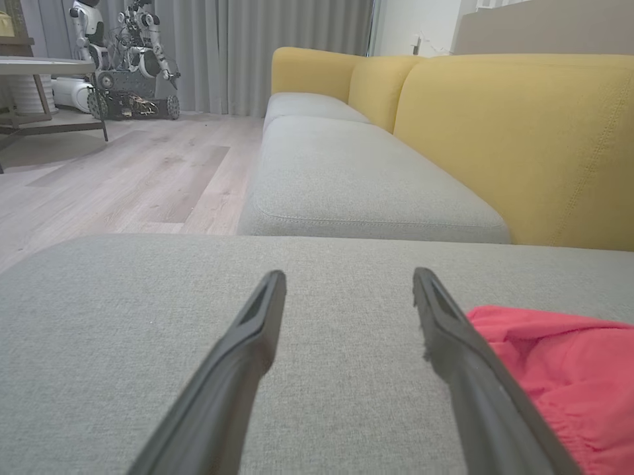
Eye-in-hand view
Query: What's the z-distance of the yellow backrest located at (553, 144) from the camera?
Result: 60.4 cm
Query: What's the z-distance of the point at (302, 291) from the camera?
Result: 32.0 cm
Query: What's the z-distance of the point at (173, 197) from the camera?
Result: 145.9 cm
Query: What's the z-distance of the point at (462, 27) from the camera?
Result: 154.5 cm
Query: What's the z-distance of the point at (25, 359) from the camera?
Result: 24.1 cm
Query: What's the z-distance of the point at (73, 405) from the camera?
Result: 20.8 cm
